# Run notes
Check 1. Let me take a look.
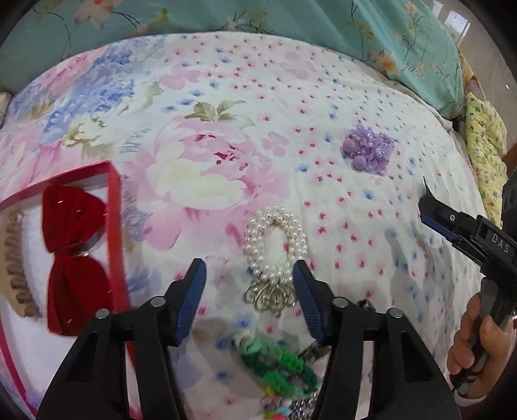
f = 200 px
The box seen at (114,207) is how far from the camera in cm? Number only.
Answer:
12.9
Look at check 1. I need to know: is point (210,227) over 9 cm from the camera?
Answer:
yes
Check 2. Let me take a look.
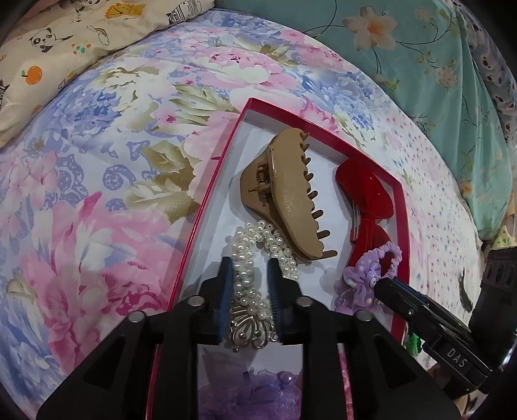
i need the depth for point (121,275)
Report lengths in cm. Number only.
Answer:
10.4
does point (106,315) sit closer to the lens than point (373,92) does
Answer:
yes
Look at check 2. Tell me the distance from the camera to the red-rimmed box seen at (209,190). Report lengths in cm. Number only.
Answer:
11.7
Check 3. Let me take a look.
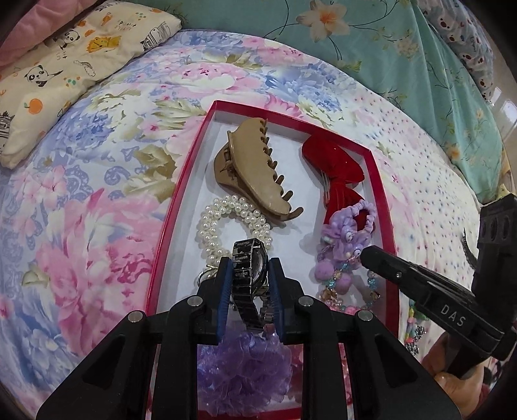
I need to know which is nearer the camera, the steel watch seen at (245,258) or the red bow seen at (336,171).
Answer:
steel watch
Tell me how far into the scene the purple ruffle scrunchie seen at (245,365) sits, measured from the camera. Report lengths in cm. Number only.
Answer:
9.5
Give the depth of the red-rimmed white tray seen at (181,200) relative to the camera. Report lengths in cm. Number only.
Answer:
14.6
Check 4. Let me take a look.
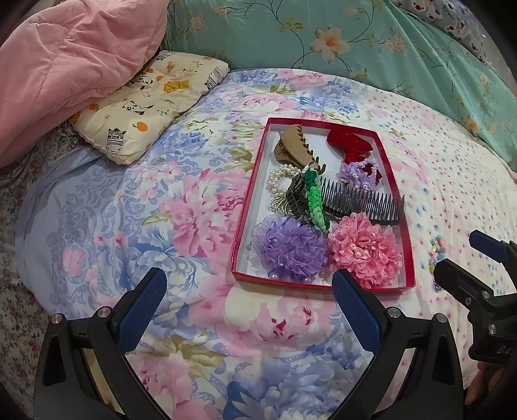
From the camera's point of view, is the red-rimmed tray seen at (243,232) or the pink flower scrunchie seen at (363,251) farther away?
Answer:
red-rimmed tray
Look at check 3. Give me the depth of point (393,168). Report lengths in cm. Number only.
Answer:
29.2
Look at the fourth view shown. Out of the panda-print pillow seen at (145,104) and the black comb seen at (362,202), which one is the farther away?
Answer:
panda-print pillow
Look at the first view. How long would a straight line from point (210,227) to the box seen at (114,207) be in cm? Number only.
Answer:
7.8
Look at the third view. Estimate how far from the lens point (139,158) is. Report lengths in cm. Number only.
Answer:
16.6
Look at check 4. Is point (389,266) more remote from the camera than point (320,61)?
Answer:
no
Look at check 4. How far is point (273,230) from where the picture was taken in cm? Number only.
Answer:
21.0
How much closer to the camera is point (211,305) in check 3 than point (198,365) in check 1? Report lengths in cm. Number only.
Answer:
3.7
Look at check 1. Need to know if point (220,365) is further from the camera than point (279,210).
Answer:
no
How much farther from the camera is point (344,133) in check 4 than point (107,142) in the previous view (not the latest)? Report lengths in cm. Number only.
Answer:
14.4
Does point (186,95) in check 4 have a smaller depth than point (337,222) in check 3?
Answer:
no
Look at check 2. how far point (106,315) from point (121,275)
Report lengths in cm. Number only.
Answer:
3.1
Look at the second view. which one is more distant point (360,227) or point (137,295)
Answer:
point (360,227)
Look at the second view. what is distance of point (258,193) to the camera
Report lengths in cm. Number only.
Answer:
14.4
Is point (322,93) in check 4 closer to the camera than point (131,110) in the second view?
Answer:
no
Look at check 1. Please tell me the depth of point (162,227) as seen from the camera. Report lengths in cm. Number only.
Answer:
14.5
